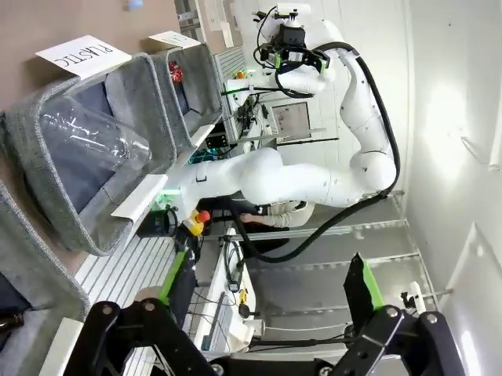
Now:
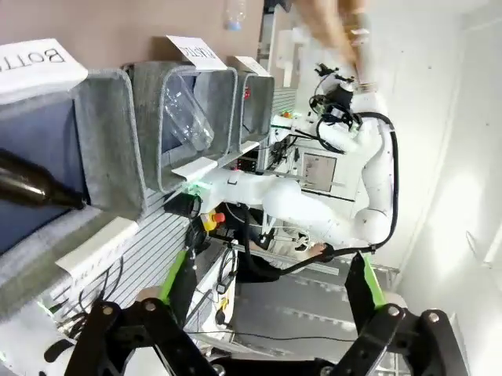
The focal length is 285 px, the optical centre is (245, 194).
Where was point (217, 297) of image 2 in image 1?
[233, 296]
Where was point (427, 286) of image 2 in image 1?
[437, 200]
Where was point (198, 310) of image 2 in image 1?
[218, 320]
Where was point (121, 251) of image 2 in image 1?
hidden
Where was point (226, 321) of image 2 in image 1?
[252, 311]
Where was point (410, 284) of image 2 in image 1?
[420, 203]
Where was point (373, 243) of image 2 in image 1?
[382, 189]
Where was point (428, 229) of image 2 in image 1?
[421, 143]
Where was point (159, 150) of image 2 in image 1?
[73, 210]
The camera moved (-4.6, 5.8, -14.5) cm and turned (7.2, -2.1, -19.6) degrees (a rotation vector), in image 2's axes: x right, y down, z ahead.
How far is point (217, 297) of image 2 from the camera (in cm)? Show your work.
In image 1: (233, 296)
Lens distortion: too large to triangulate
Depth ≈ 122.8 cm
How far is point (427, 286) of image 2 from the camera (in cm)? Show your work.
In image 1: (437, 200)
Lens distortion: too large to triangulate
Depth ≈ 227.1 cm
